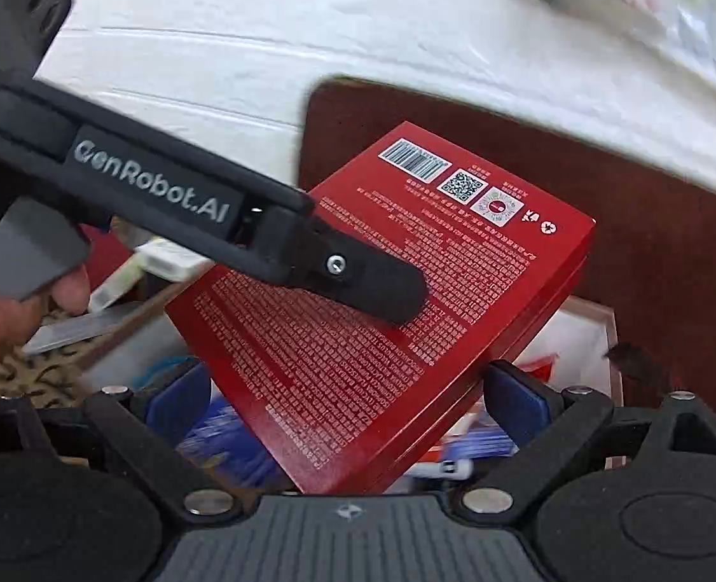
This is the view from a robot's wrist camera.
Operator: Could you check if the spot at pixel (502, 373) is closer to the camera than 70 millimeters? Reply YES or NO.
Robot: NO
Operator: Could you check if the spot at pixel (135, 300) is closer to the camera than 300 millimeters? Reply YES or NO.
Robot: NO
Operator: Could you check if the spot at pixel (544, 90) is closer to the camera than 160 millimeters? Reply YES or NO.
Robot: NO
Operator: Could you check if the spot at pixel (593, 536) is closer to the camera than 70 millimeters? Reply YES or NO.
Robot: YES
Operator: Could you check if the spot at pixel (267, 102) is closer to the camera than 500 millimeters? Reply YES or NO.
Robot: YES
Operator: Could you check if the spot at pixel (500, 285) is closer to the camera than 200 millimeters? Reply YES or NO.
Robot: YES
